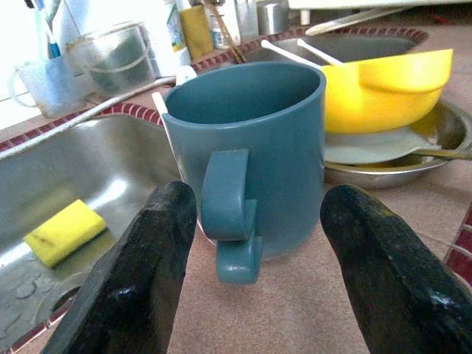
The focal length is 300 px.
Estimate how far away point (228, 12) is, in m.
0.62
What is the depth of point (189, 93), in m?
0.17
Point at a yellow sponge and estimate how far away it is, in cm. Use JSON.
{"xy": [76, 224], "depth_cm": 44.7}
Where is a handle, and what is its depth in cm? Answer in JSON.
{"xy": [228, 214], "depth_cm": 10.8}
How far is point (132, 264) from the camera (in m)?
0.06
